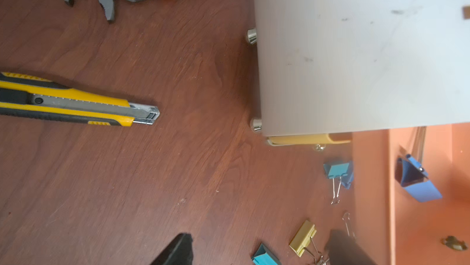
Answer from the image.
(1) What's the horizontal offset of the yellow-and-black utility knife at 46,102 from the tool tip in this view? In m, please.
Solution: 0.21 meters left.
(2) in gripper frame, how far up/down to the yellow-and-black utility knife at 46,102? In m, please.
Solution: 0.02 meters up.
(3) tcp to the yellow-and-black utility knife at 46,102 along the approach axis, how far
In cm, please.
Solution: 11 centimeters.
